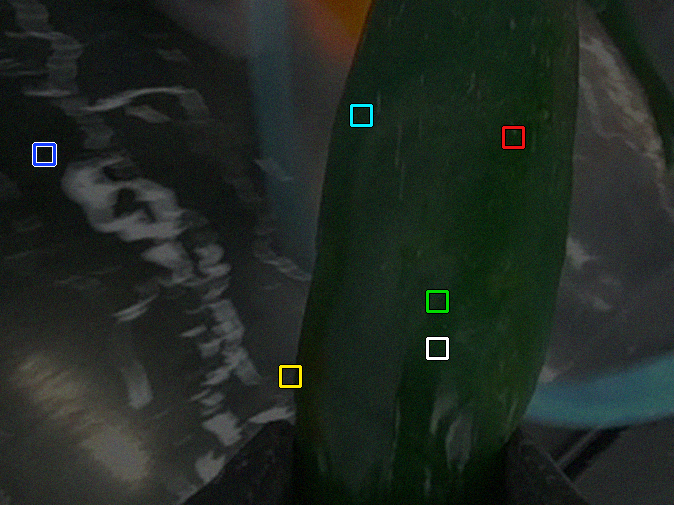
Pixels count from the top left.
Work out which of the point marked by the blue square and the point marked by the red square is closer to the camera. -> point marked by the red square
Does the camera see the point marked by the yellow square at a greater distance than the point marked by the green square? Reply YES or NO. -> YES.
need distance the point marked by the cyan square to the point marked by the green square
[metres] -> 0.032
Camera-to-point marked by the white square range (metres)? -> 0.115
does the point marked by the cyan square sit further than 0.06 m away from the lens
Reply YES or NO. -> YES.
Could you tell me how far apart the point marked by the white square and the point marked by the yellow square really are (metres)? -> 0.247
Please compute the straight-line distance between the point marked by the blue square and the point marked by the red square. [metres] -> 0.254
